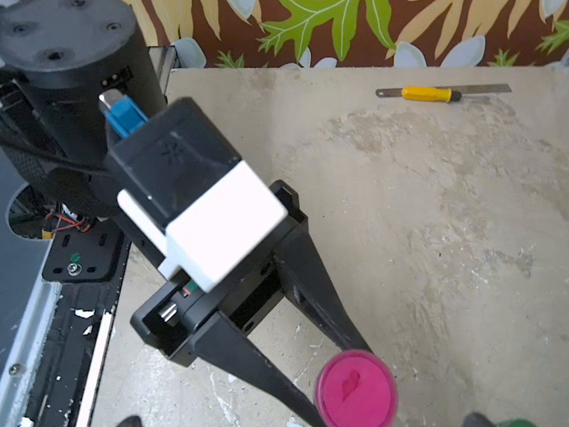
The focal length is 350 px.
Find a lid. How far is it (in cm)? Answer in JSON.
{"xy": [357, 389], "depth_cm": 14.3}
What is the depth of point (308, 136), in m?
0.504
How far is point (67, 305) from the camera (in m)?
0.370
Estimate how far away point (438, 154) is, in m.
0.494
